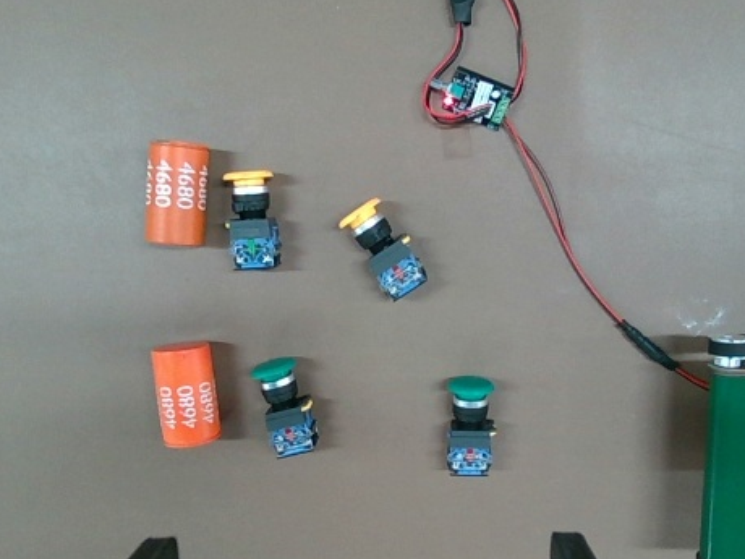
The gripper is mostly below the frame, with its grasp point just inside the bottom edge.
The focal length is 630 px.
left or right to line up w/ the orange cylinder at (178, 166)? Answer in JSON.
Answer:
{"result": "left"}
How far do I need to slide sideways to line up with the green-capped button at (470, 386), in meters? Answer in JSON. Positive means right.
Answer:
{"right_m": 0.060}
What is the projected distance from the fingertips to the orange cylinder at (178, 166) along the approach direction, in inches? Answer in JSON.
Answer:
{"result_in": 13.2}
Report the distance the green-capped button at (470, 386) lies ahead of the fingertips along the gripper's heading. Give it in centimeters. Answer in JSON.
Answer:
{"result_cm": 34.6}
